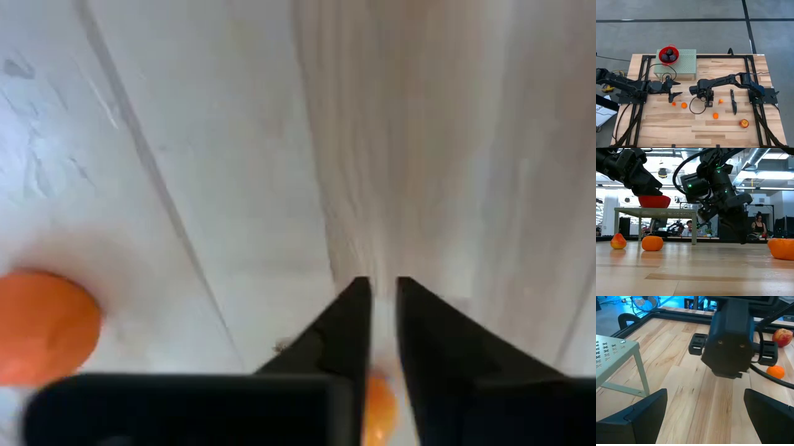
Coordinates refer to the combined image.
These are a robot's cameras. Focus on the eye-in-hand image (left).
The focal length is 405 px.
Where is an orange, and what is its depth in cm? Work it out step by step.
Location: (23, 325)
Opposite edges: (25, 269), (25, 387)
Apparent span = 387 − 269 = 118 px
Physical span ≈ 3.8 cm
Distance from the camera = focal length × physical span ÷ apparent span = 405 × 3.8 ÷ 118 = 13.0 cm
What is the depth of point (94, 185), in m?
0.111
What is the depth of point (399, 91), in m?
0.088
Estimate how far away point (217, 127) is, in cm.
9.6
